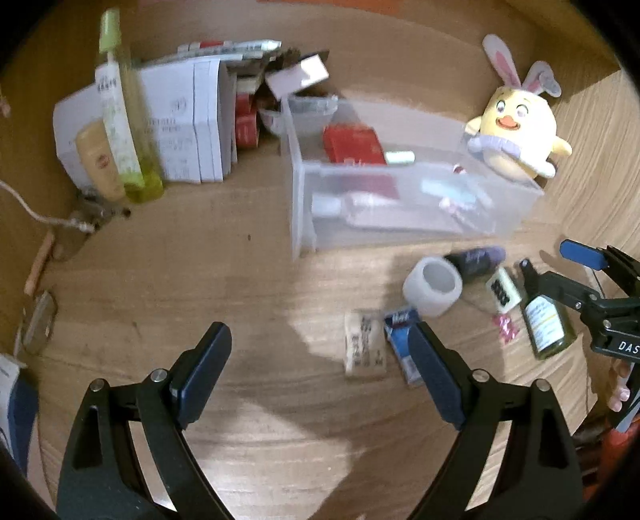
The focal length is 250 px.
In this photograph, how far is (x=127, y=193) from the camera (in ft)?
0.658

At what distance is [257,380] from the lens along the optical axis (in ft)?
0.414

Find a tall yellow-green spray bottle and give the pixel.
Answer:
(124,132)

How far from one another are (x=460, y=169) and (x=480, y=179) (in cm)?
17.1

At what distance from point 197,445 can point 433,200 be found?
8.82 inches

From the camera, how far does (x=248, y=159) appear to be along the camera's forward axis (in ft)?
0.901

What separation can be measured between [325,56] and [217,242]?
0.288m

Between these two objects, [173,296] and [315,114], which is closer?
[173,296]

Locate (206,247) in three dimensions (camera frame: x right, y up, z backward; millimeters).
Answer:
(-92, 9, -184)

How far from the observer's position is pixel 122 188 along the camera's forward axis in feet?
0.637

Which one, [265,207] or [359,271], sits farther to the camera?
[265,207]

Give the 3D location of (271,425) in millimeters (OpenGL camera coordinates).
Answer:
(-26, -91, -110)

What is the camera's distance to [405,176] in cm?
14.1

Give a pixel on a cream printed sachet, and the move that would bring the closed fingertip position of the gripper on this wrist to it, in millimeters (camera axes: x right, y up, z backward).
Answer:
(362, 348), offset (25, -17, -4)

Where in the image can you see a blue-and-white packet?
(402, 344)

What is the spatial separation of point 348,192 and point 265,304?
8.9 cm

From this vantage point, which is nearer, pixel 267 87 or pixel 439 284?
pixel 439 284

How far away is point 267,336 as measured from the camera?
145 millimetres

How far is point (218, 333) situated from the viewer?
0.093 m

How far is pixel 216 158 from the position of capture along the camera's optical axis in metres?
0.218
